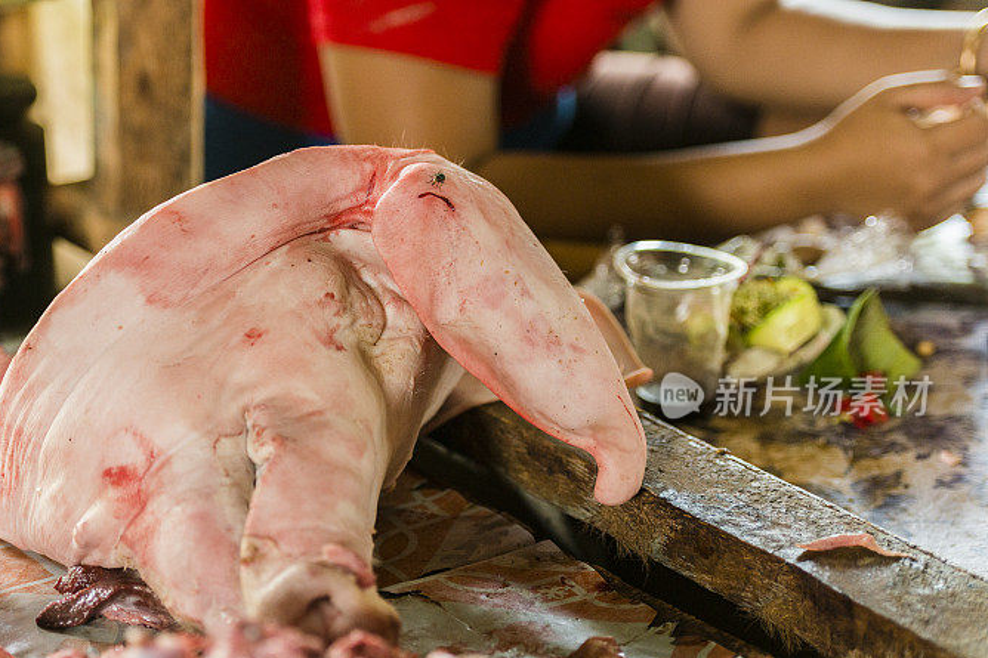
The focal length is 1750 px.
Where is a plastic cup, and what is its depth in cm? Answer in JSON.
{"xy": [679, 311], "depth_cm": 112.2}
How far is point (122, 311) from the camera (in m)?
0.911
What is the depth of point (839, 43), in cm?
158.0
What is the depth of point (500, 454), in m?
1.044
